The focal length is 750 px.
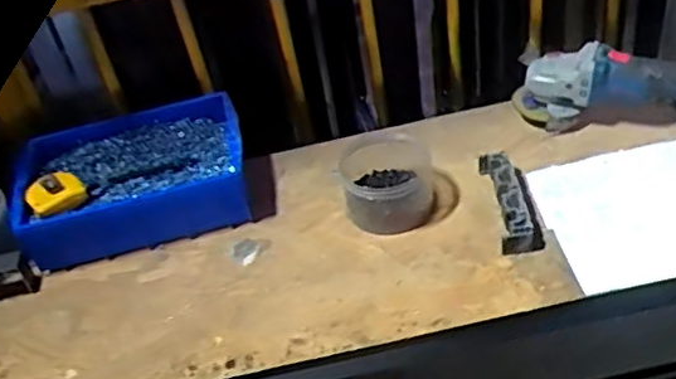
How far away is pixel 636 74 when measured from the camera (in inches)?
39.36

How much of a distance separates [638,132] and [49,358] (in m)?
0.815

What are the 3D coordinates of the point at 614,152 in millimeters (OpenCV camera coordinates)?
(376, -50, 1014)

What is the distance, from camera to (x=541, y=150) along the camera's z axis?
1.043 m

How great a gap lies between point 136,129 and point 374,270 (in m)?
0.416

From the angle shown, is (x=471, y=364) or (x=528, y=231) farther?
(x=528, y=231)

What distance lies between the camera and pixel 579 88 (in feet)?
3.318

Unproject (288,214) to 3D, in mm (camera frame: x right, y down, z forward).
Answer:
(-65, 33, 991)

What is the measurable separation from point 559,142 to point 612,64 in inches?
4.97

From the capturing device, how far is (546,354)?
0.782 metres

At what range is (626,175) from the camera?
3.242 ft

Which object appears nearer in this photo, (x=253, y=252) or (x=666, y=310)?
(x=666, y=310)

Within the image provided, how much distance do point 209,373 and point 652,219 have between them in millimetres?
569

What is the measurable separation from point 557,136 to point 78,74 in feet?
2.311

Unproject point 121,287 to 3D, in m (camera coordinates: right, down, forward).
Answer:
(-0.269, 0.122, 0.935)

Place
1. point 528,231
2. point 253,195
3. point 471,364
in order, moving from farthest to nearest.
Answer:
point 253,195
point 528,231
point 471,364

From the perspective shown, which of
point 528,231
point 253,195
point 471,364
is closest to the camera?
point 471,364

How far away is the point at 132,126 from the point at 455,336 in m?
0.557

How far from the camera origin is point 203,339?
852mm

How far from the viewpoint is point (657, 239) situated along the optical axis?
0.910m

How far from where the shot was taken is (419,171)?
1006 millimetres

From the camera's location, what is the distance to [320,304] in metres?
0.875
